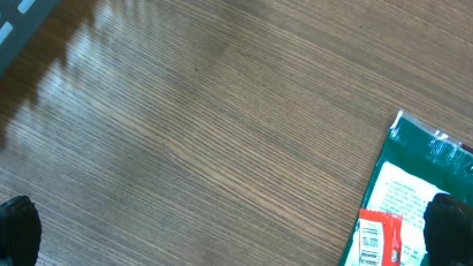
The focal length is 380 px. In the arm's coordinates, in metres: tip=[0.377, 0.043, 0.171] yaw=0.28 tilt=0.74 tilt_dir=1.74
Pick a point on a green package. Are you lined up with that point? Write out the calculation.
Green package: at (429, 165)
Going straight down, the gripper lands at: (205, 201)
Gap right in the image ~ 0.176 m
Gap up in the image ~ 0.029 m
Image right, in the arm's axes = (cos(yaw), sin(yaw)) = (cos(0.28), sin(0.28)) = (0.961, 0.276)
Image up, in the arm's axes = (-sin(yaw), cos(yaw)) = (-0.276, 0.961)
Move = gap right * image right + gap up * image up = 0.176 * (0.961, 0.276) + 0.029 * (-0.276, 0.961) = (0.161, 0.076) m
Goal = tip + move = (0.377, 0.043) + (0.161, 0.076) = (0.538, 0.119) m
Length of the move = sqrt(0.161**2 + 0.076**2) = 0.178 m
Lined up (within 0.02 m)? 0.178 >= 0.02, so no
